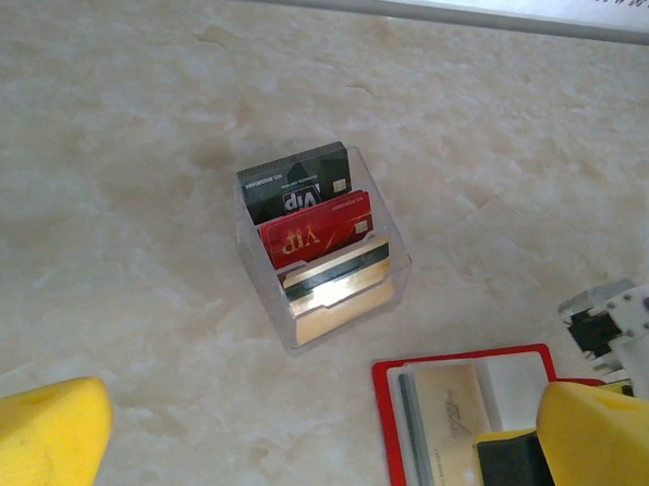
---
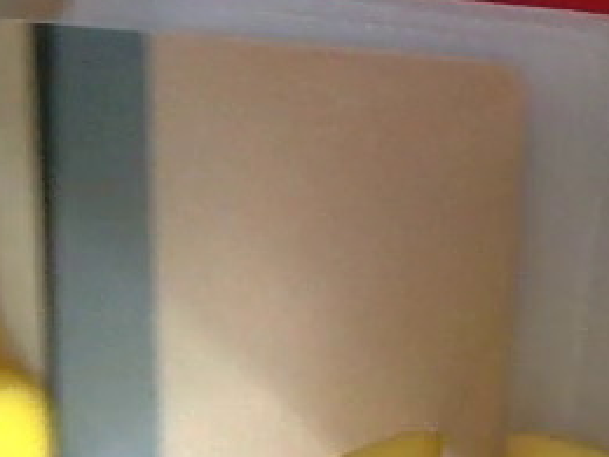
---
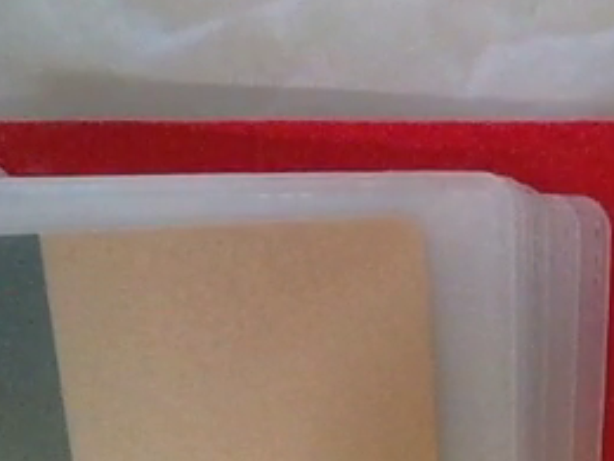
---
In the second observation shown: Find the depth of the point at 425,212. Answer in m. Depth: 0.086 meters.
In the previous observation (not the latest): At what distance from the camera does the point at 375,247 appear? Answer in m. Somewhere near 0.089 meters.
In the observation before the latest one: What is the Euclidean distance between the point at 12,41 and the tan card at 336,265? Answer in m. 0.043 meters or so.
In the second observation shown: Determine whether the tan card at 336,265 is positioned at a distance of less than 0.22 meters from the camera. yes
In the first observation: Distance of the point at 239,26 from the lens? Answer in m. It's about 0.445 meters away.
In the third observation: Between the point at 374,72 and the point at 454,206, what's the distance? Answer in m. 0.018 meters or so.
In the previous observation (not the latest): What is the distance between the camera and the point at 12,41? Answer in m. Around 0.104 meters.
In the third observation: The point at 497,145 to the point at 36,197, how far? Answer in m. roughly 0.046 meters
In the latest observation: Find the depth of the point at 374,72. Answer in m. The depth is 0.092 meters.
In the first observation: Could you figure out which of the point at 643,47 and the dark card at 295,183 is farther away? Looks like the point at 643,47.
